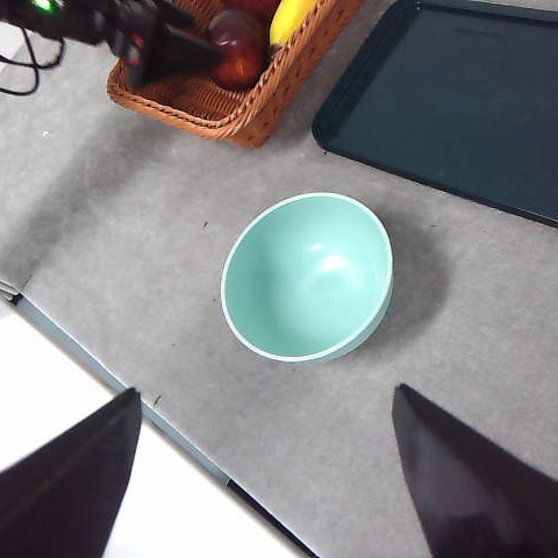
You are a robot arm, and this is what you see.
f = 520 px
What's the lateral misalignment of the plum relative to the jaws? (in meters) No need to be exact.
left: 0.02 m
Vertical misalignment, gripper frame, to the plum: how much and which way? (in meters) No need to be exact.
up: 0.09 m
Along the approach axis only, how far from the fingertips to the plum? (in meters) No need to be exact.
around 0.39 m
